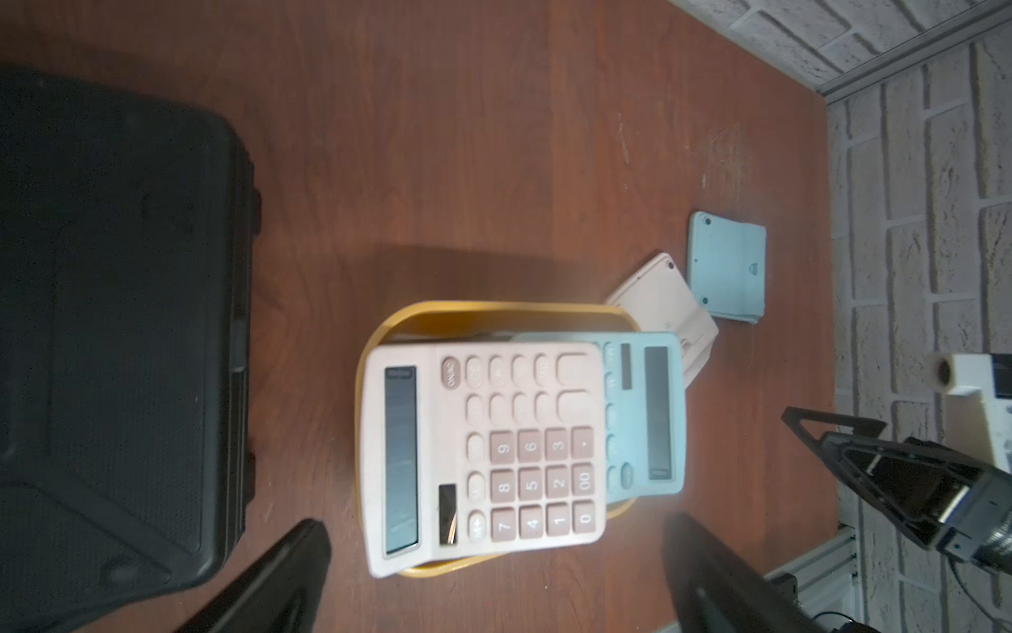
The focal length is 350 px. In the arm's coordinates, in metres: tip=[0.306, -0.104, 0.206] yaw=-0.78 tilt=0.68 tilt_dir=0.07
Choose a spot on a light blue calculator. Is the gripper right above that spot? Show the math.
Light blue calculator: pixel (644, 387)
Spot straight below the gripper: (403, 431)
Gap right in the picture ~ 0.187 m
Gap up in the picture ~ 0.010 m
Picture right, in the arm's axes = (cos(yaw), sin(yaw)) = (cos(-0.78), sin(-0.78)) = (0.711, -0.703)
Picture up, in the arm's axes = (-sin(yaw), cos(yaw)) = (0.703, 0.711)
Move = gap right * picture right + gap up * picture up = 0.187 * (0.711, -0.703) + 0.010 * (0.703, 0.711) = (0.140, -0.124) m
Target = tip + move = (0.306, -0.104) + (0.140, -0.124) = (0.446, -0.228) m
Length of the move = sqrt(0.140**2 + (-0.124)**2) = 0.187 m
Lined up (within 0.02 m)? 0.187 >= 0.02, so no
